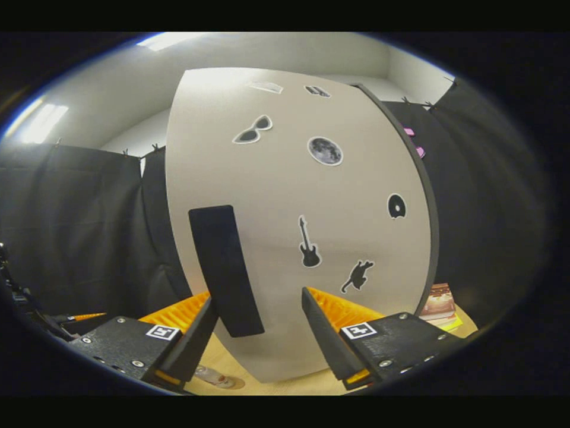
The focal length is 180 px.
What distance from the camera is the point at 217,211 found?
127 millimetres

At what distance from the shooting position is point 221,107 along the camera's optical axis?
161mm

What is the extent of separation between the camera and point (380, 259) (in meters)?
0.17

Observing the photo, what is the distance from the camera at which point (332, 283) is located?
0.16 m

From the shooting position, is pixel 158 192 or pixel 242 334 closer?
pixel 242 334

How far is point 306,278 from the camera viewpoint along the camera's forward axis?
0.528 ft

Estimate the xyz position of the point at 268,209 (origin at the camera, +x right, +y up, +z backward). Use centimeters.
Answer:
(-1.4, 0.5, -16.0)

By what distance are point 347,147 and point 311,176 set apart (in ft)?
0.21

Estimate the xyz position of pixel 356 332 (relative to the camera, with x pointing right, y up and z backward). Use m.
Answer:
(0.039, -0.064, -0.063)

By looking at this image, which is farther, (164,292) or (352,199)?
(164,292)

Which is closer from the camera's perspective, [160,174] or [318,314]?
[318,314]

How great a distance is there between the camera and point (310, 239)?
164 mm

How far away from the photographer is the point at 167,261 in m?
0.55

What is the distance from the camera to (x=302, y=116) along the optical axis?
172 mm

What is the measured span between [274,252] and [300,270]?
0.03 metres

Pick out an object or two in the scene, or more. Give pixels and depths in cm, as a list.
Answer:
- long black handle [224, 270]: 12.4 cm
- cabinet door [294, 226]: 16.2 cm

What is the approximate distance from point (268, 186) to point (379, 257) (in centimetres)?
14.6

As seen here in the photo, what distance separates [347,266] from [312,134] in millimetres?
159
